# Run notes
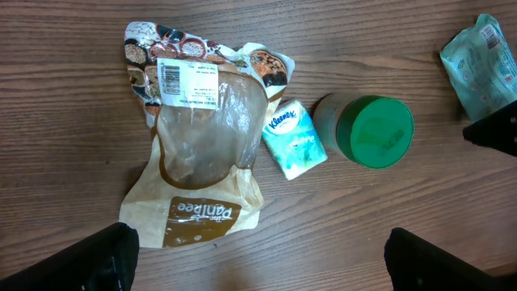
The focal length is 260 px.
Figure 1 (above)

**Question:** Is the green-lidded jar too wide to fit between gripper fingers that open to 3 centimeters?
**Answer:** yep

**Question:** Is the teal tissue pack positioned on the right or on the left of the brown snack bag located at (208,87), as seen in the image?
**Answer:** right

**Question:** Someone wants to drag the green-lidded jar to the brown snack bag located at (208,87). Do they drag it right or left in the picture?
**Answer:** left

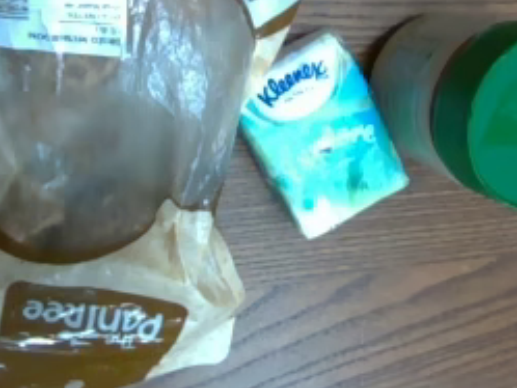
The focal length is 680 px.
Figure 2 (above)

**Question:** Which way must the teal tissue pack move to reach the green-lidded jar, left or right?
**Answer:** right

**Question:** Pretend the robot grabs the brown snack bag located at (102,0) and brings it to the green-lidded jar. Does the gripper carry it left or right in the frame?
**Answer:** right

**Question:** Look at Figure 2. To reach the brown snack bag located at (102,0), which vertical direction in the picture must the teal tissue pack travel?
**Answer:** up

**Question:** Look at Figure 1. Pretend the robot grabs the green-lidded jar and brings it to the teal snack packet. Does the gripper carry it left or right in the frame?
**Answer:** right

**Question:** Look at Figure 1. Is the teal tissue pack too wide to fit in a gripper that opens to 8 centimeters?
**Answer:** nope

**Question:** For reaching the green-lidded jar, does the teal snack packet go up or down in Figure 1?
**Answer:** down

